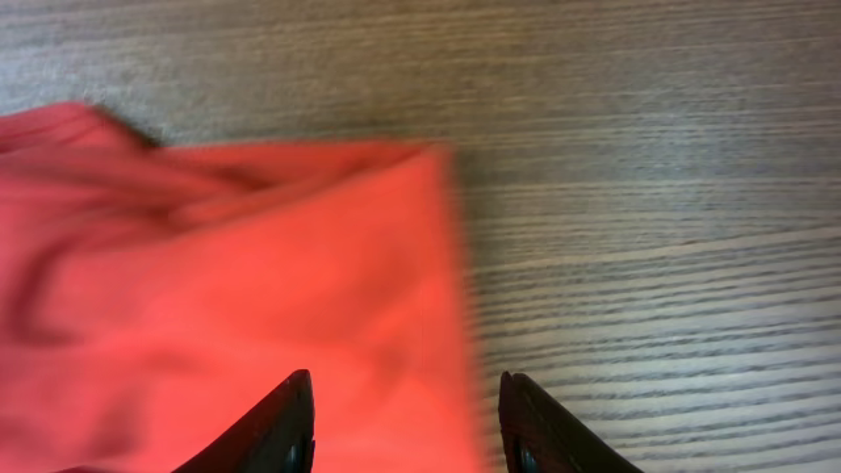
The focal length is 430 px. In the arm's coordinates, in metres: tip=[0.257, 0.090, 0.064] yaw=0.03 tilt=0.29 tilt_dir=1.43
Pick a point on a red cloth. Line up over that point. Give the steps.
Red cloth: pixel (217, 267)
Where the gripper would land: (407, 300)
Offset right in the image ~ -0.071 m
Offset up in the image ~ 0.013 m
Image right, in the arm's axes = (cos(yaw), sin(yaw)) = (cos(0.03), sin(0.03)) = (1.000, 0.030)
Image up, in the arm's axes = (-sin(yaw), cos(yaw)) = (-0.030, 1.000)
Move = offset right * image right + offset up * image up = -0.071 * (1.000, 0.030) + 0.013 * (-0.030, 1.000) = (-0.071, 0.011) m
New position = tip + move = (0.257, 0.090) + (-0.071, 0.011) = (0.186, 0.101) m
Length of the move = sqrt((-0.071)**2 + 0.011**2) = 0.072 m
Lined up already (within 0.02 m)? 0.072 >= 0.02, so no
